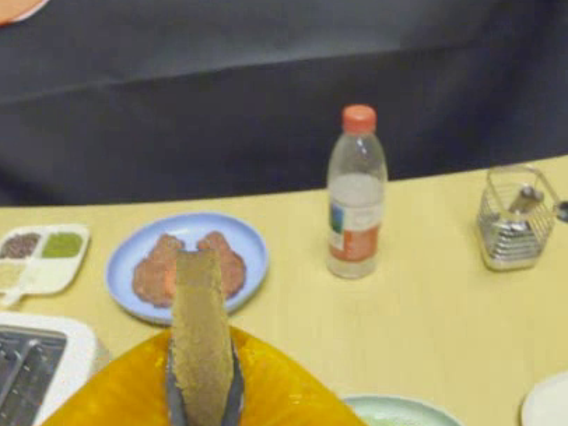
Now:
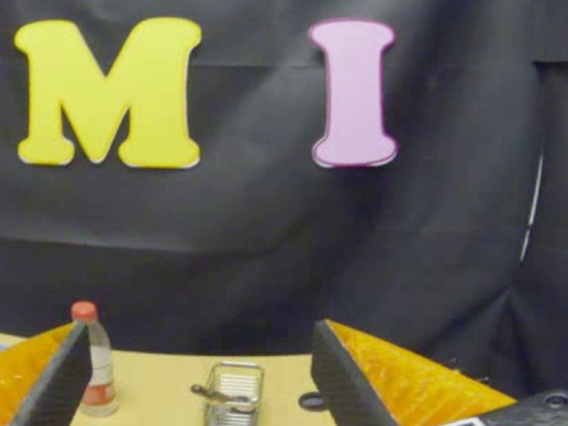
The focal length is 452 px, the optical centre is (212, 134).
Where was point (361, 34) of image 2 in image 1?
out of view
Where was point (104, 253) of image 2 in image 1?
[290, 69]
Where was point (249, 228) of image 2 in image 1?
[452, 27]
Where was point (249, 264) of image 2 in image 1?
[454, 69]
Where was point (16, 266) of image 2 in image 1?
[191, 111]
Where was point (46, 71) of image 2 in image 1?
out of view
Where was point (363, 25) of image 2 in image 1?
out of view
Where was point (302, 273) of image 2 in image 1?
[503, 76]
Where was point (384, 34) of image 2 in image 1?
out of view
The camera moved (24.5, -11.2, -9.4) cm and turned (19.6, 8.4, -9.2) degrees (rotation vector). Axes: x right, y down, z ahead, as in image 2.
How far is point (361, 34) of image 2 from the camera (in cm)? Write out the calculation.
In image 1: out of view, so can't triangulate
Depth ~ 81.0 cm
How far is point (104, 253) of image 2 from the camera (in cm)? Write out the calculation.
In image 1: (290, 69)
Lens distortion: too large to triangulate
Depth ~ 84.8 cm
